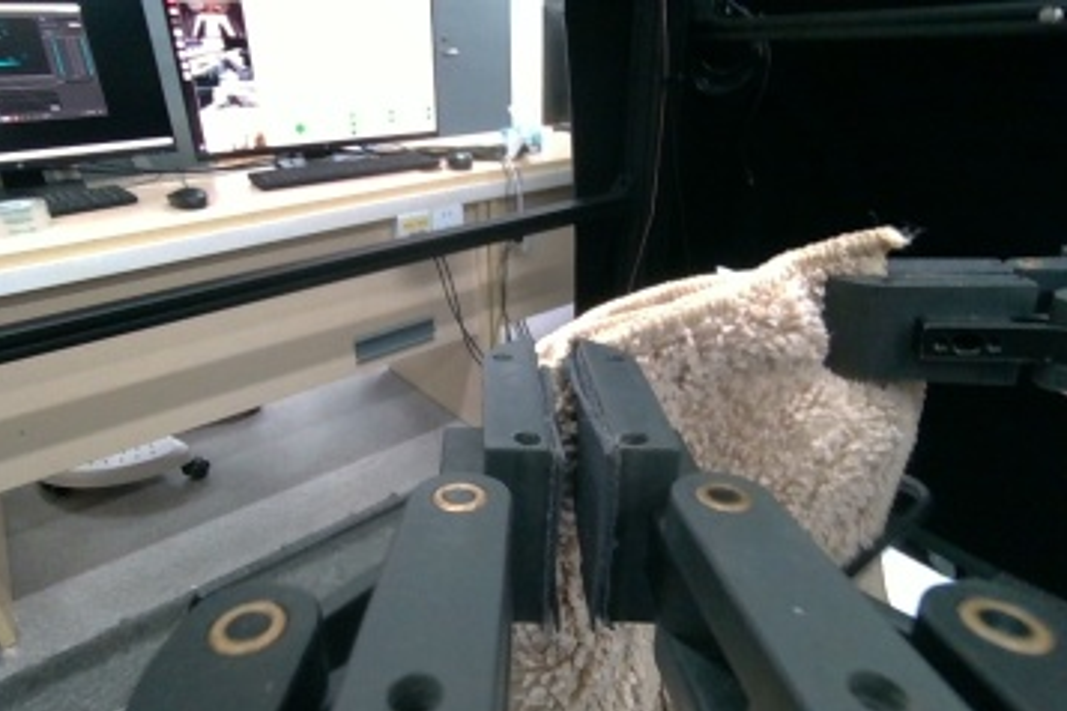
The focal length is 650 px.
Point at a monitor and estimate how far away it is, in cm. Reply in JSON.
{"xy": [303, 70], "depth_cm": 150.6}
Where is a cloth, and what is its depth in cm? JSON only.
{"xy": [793, 425], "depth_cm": 15.8}
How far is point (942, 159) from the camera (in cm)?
105.6
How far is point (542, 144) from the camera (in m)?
1.722
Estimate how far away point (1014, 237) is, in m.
1.007
